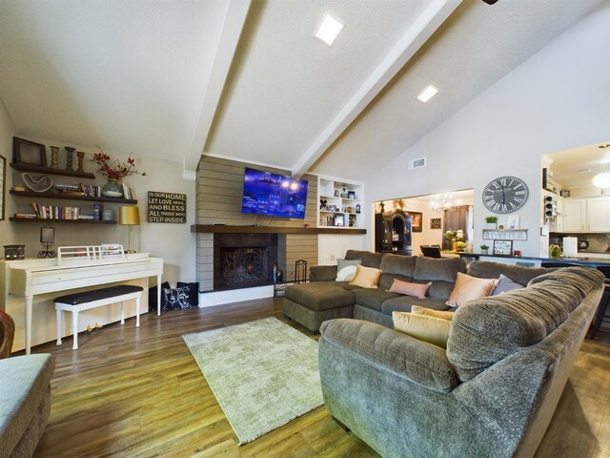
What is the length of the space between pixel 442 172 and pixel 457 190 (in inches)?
17.4

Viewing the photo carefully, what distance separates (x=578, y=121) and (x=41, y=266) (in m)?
6.85

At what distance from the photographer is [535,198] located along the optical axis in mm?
3752

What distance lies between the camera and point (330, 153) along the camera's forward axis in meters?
5.02

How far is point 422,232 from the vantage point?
8250mm

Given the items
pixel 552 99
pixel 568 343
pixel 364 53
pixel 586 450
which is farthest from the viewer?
pixel 552 99

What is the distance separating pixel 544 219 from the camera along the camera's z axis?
3861mm

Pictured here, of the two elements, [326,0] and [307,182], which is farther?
[307,182]

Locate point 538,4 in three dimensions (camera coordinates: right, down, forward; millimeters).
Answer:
(2778, -2665, 2973)

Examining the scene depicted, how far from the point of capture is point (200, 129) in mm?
3473

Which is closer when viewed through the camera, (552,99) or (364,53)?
(364,53)

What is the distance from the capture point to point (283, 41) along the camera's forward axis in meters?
2.79

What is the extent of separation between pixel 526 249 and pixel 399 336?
3.93 meters

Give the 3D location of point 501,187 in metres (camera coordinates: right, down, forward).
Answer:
(3.22, -0.68, 4.09)

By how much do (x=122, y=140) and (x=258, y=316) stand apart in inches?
129

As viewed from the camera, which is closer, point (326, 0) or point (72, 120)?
point (326, 0)

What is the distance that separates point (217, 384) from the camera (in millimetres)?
2037

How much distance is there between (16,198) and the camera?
3.10m

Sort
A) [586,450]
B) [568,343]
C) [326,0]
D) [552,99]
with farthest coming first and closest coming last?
[552,99], [326,0], [586,450], [568,343]

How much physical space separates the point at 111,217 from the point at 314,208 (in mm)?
3576

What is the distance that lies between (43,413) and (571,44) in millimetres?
6554

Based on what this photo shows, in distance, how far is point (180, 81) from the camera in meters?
2.99

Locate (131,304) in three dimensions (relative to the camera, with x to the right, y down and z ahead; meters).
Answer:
(-2.48, 1.08, 3.56)
